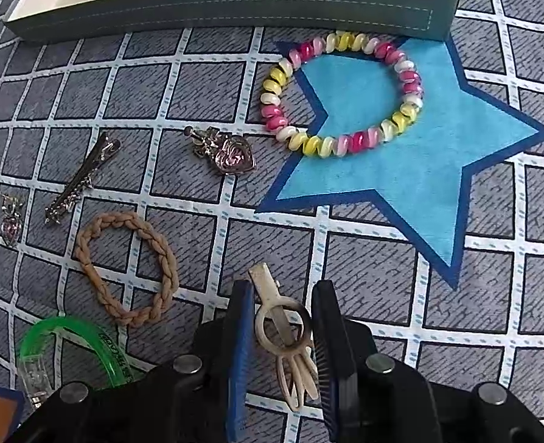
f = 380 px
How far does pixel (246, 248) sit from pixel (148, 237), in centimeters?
Close to 4.6 centimeters.
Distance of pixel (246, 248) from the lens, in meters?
About 0.151 meters.
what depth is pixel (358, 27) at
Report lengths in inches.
About 6.0 inches.
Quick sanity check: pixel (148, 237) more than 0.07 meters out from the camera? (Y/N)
Y.
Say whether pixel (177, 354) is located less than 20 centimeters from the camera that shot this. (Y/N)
Y.
